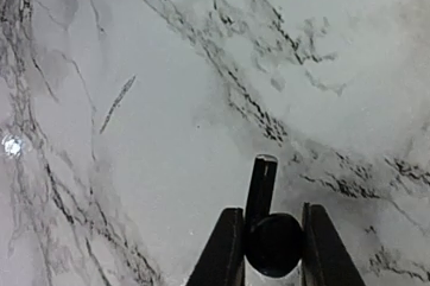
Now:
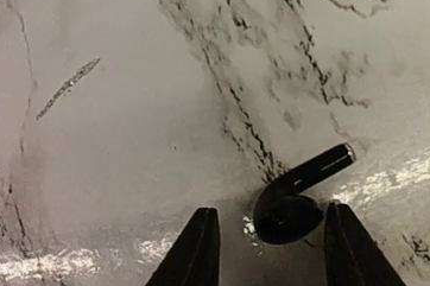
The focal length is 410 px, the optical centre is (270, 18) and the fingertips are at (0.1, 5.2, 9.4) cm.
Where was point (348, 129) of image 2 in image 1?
[322, 81]
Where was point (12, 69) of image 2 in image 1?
[76, 102]
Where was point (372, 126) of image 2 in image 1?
[340, 73]
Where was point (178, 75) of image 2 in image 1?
[190, 71]
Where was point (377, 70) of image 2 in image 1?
[336, 28]
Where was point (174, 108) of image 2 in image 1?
[192, 97]
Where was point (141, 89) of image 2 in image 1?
[167, 89]
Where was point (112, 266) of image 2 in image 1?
[170, 230]
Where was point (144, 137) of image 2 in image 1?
[175, 124]
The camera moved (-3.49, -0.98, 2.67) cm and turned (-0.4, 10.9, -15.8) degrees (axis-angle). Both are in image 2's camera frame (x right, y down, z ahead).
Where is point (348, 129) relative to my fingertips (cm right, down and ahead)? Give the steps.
In image 1: (322, 81)
Lens distortion: small
With the camera's turn undone = (322, 81) rotated by (0.4, -10.9, 15.8) degrees = (226, 79)
Shift in x = 226 - 348 = -122 px
Pixels from centre = 226 - 270 = -44 px
Depth = (focal length * move right - pixels from centre * move ahead) / shift = (410 * (-3.49) - (-44) * 2.67) / (-122) = (-1430.9 - (-117.48)) / (-122) = -1313.42 / (-122) = 10.8 cm
Right of the camera = (x - centre x) * depth / focal length = (348 - 270) * 10.8 / 410 = 2.1 cm
Down from the camera = (y - centre y) * depth / focal length = (129 - 18) * 10.8 / 410 = 2.9 cm
Offset = (right, down, depth) - fingertips = (2.1, 2.9, 10.8) - (0.1, 5.2, 9.4) = (2.0, -2.3, 1.4) cm
Between the fingers? no
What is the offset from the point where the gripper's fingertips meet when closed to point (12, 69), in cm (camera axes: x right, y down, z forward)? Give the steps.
In image 1: (76, 102)
Lens distortion: too large to triangulate
Depth ~ 11.8 cm
Right of the camera ~ -8.6 cm
Down from the camera ~ 1.7 cm
Offset = (right, down, depth) - fingertips = (-8.6, 1.7, 11.8) - (0.1, 5.2, 9.4) = (-8.7, -3.5, 2.4) cm
Between the fingers? no
